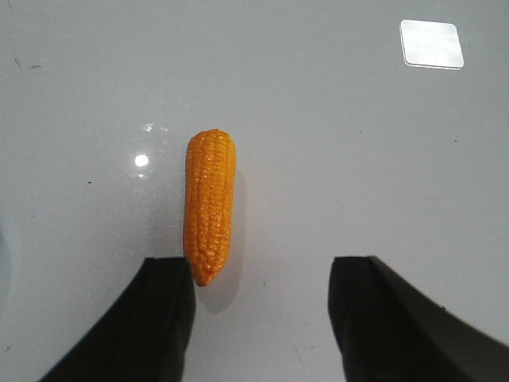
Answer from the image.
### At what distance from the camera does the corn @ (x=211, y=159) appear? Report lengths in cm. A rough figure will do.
Approx. 33 centimetres

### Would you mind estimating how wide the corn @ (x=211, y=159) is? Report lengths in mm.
Approx. 38 millimetres

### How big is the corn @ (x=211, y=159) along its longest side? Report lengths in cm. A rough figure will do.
Approx. 13 centimetres

